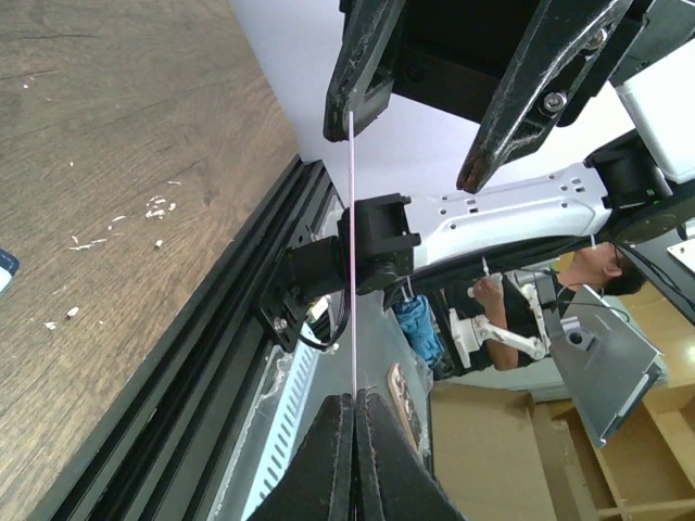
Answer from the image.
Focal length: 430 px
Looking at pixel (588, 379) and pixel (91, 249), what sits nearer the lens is pixel (91, 249).
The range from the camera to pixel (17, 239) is 22.3 cm.
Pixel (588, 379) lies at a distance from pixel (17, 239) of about 88.4 cm.
